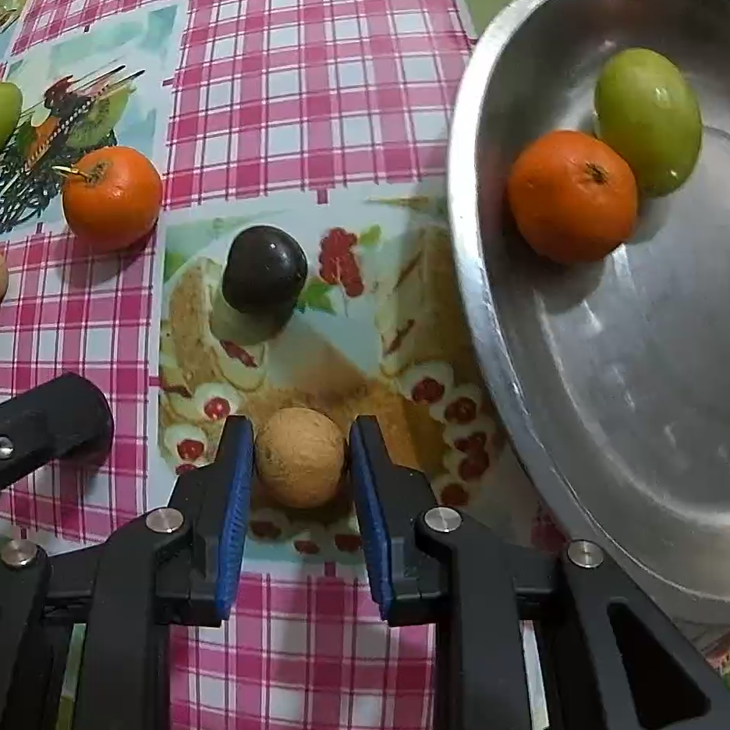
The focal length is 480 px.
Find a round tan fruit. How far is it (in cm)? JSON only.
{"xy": [300, 455], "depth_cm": 11.3}
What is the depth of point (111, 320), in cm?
16.6
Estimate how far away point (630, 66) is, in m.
0.109
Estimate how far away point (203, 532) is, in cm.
7.8
